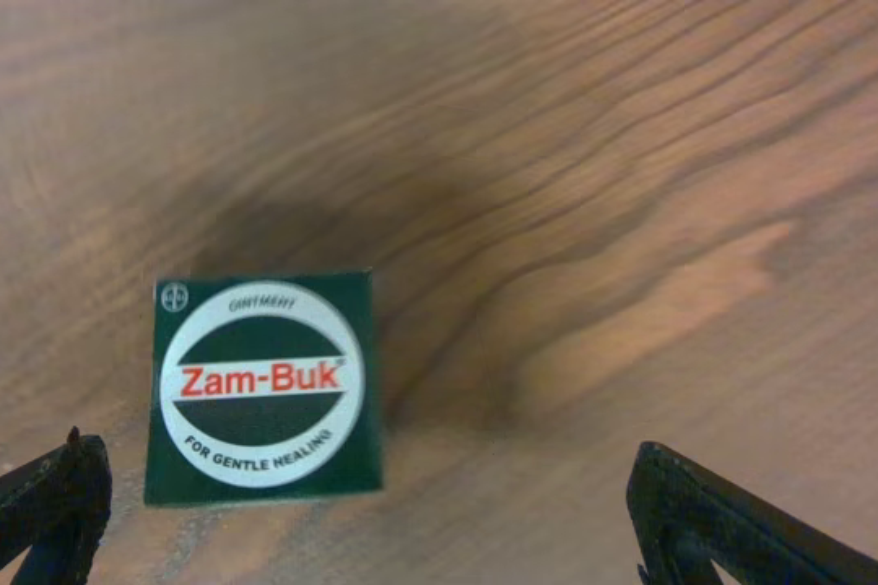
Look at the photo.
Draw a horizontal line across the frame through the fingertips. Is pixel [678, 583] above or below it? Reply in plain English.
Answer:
In the frame, pixel [678, 583] is below the fingertips.
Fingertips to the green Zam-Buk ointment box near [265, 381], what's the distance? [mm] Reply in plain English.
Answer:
Distance from the claw tips to the green Zam-Buk ointment box near [265, 381] is estimated at 58 mm.
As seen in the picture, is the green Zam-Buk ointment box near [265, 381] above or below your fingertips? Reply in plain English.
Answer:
The green Zam-Buk ointment box near [265, 381] appears above the fingertips in the picture.
